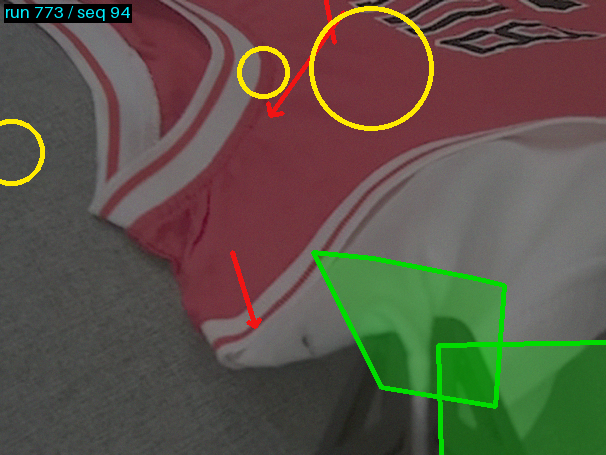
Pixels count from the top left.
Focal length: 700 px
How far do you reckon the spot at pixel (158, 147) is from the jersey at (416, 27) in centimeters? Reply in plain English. Roughly 12.2 cm.
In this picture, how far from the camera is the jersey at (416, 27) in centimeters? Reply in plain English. 29.5 cm from the camera.
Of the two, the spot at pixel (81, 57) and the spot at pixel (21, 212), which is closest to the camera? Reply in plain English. Closer: the spot at pixel (21, 212)
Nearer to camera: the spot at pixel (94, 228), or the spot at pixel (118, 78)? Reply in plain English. The nearer one is the spot at pixel (94, 228).
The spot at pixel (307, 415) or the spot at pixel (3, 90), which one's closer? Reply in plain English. Should be the spot at pixel (307, 415).
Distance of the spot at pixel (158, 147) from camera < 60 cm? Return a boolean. true
